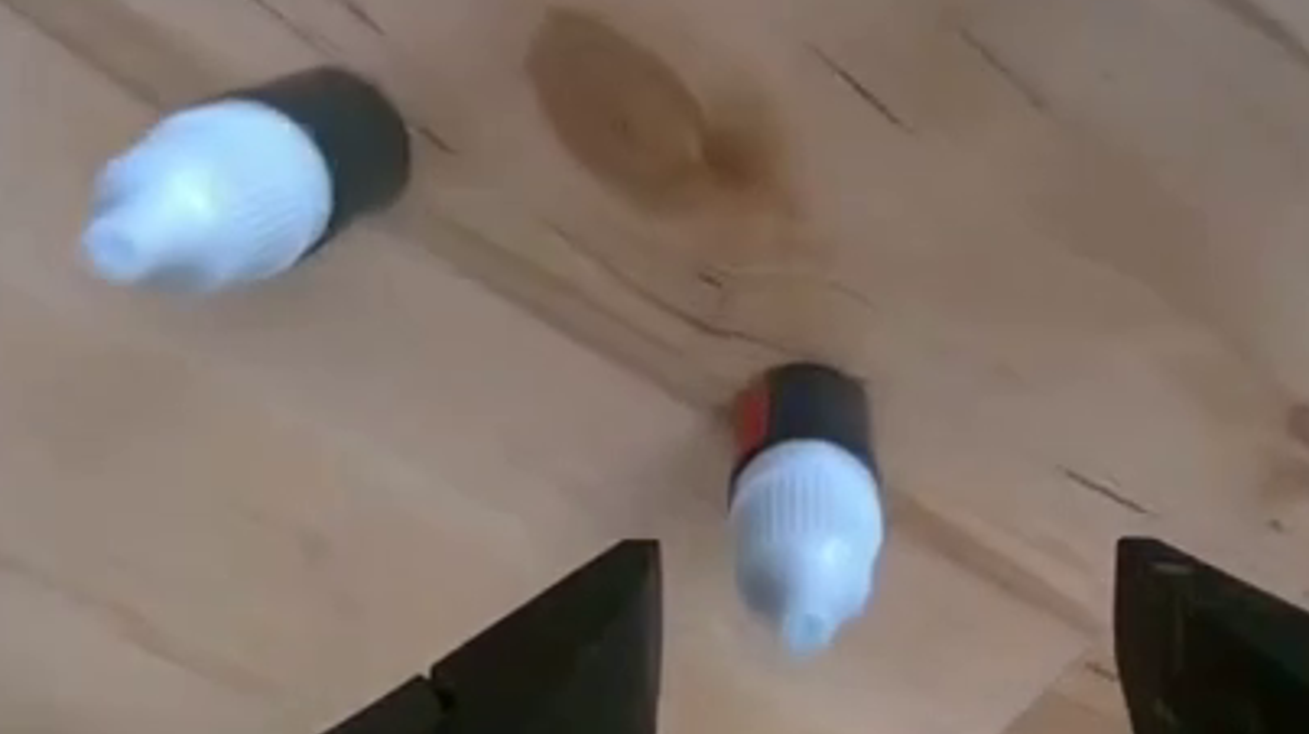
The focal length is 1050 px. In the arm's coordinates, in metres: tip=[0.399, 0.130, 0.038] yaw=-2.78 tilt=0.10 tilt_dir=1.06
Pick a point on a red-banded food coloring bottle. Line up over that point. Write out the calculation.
Red-banded food coloring bottle: pixel (807, 492)
Spot straight below the gripper: (891, 534)
Offset right in the image ≈ -0.009 m
Offset up in the image ≈ 0.004 m
Image right, in the arm's axes = (cos(yaw), sin(yaw)) = (cos(-2.78), sin(-2.78)) = (-0.935, -0.354)
Image up, in the arm's axes = (-sin(yaw), cos(yaw)) = (0.354, -0.935)
Move = offset right * image right + offset up * image up = -0.009 * (-0.935, -0.354) + 0.004 * (0.354, -0.935) = (0.010, -0.001) m
New position = tip + move = (0.399, 0.130) + (0.010, -0.001) = (0.409, 0.129) m
Length of the move = sqrt(0.010^2 + (-0.001)^2) = 0.010 m
Lined up to begin with (within 0.02 m)? 0.010 < 0.02, so yes
